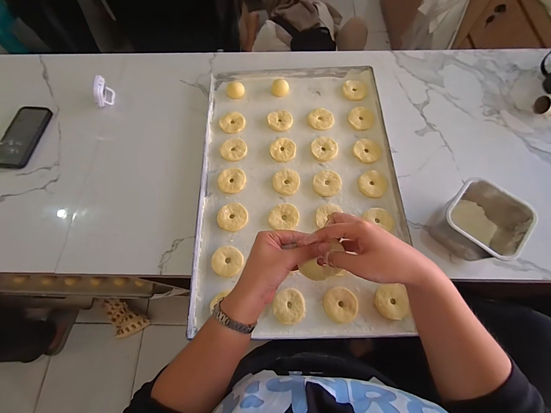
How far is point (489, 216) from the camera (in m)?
0.425
